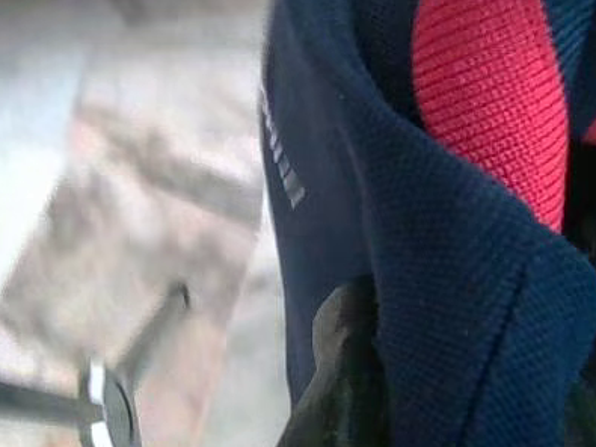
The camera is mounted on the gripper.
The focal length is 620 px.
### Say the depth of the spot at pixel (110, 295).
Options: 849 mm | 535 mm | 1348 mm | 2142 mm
849 mm

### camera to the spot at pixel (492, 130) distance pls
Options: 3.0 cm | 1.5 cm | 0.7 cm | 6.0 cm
6.0 cm

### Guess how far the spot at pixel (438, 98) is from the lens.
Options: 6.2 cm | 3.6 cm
6.2 cm

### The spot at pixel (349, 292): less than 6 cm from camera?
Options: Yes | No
No

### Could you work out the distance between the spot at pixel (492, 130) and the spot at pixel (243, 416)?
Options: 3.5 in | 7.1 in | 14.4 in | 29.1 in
29.1 in

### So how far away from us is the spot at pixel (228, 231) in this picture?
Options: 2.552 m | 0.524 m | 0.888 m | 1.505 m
0.888 m

